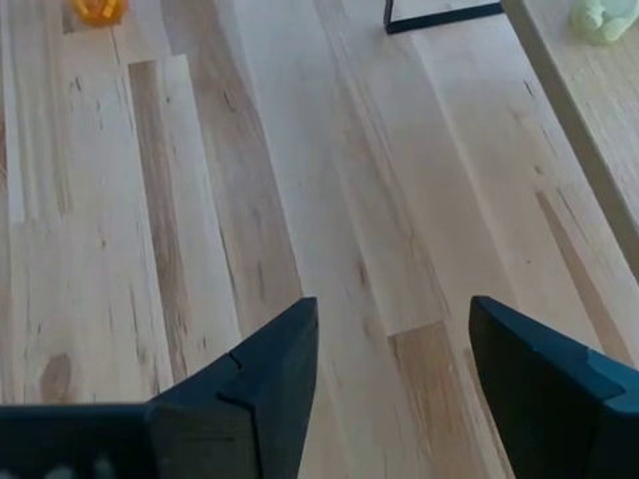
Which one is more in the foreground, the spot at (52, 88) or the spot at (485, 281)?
spot at (485, 281)

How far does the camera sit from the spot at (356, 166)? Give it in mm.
310

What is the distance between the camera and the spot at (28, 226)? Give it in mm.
301

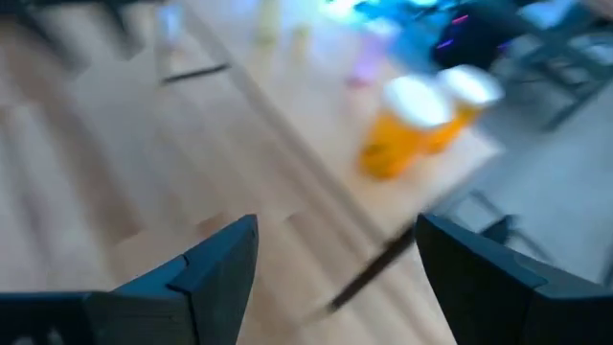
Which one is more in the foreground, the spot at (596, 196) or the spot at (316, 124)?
spot at (316, 124)

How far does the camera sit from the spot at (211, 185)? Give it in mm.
378

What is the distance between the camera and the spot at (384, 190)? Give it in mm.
249

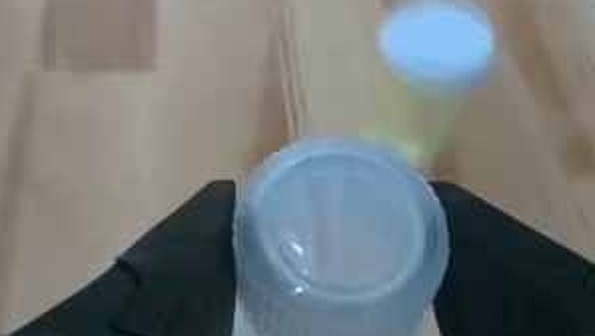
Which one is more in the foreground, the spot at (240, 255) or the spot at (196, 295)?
spot at (196, 295)

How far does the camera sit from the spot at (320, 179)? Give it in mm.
101

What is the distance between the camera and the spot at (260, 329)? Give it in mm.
102

